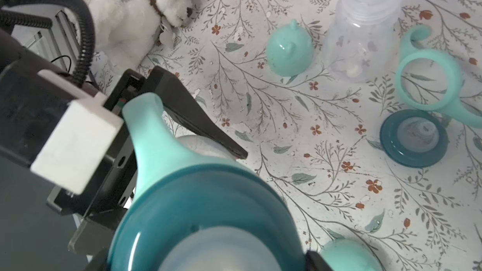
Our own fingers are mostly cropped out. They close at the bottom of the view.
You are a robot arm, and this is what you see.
How far is the loose teal collar located at (412, 139) laterally from where the fingertips are?
Right 23.8 centimeters.
Would the hand remain short of the loose teal collar located at (412, 139) following a 9.4 centimeters forward move along its axis?
Yep.
